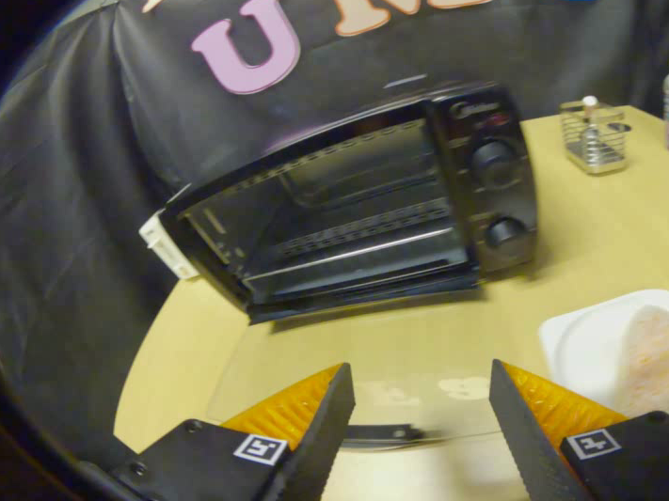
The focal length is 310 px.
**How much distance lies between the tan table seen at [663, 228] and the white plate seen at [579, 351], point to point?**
About 21.3 cm apart.

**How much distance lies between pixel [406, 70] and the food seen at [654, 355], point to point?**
About 69.5 cm apart.

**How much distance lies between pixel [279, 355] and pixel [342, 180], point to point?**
About 31.2 cm apart.

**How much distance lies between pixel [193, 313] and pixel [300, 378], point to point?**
About 30.6 cm apart.

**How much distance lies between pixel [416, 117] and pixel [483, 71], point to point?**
About 52.5 cm apart.

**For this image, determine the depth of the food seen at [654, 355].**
11.5 cm.

